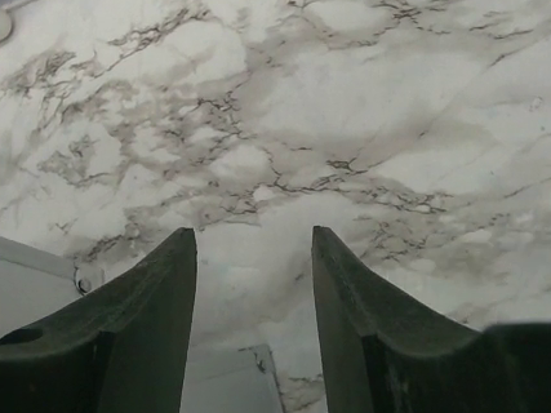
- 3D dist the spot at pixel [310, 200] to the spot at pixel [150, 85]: 16.3 cm
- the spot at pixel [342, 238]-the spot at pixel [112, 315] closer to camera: the spot at pixel [112, 315]
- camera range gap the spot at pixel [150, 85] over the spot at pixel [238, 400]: 10.9 cm
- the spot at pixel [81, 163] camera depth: 40.1 cm
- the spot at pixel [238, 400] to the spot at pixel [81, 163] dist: 23.4 cm
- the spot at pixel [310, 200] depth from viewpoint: 29.6 cm
